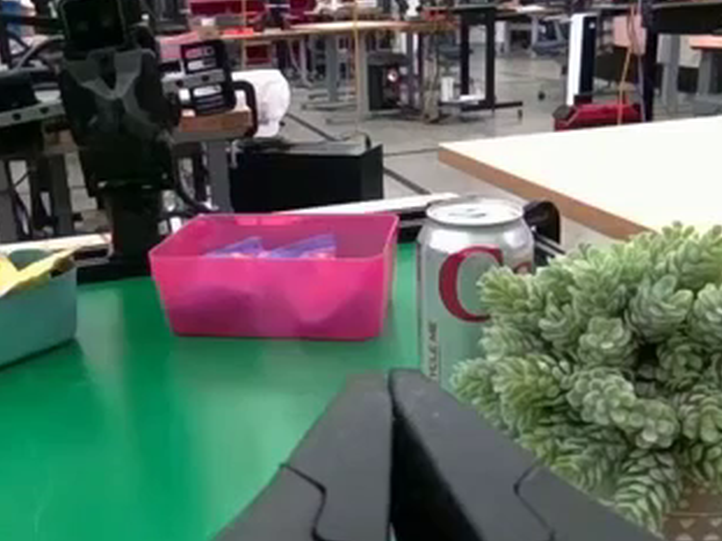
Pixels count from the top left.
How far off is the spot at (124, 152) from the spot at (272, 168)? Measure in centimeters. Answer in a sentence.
The estimated distance from the spot at (124, 152) to the spot at (272, 168) is 179.3 centimeters.

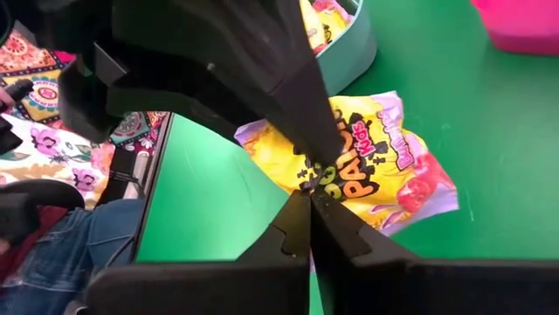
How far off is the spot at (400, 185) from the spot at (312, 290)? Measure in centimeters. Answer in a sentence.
The estimated distance from the spot at (400, 185) to the spot at (312, 290) is 13.7 centimeters.

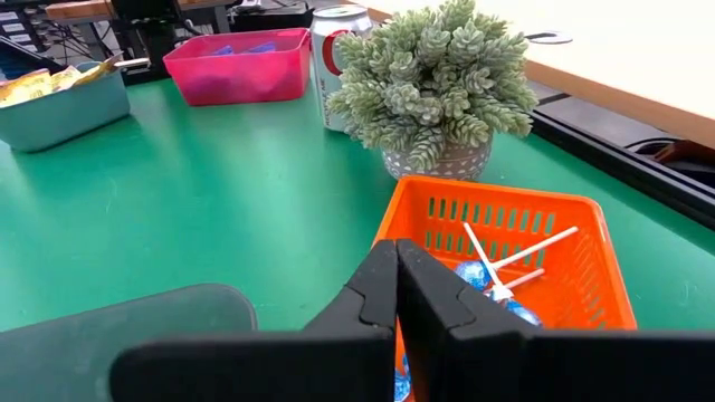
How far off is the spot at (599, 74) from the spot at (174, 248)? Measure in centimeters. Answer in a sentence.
The estimated distance from the spot at (599, 74) to the spot at (174, 248) is 51.3 centimeters.

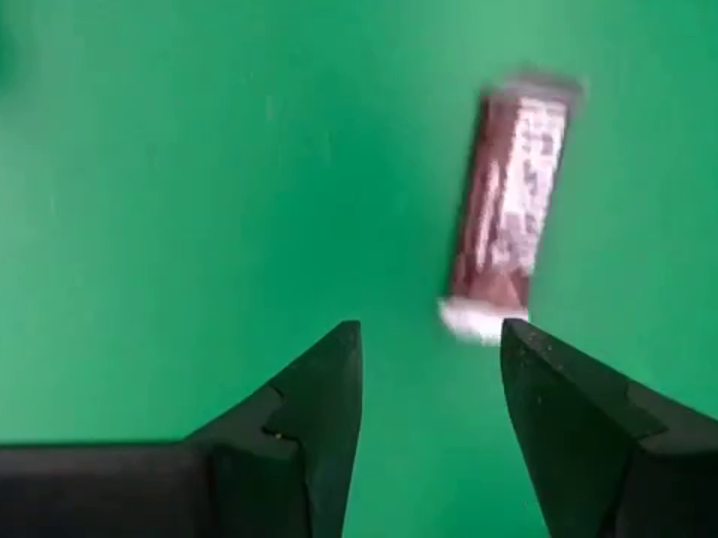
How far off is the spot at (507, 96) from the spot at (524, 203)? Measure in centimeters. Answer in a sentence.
The estimated distance from the spot at (507, 96) to the spot at (524, 203) is 3.4 centimeters.

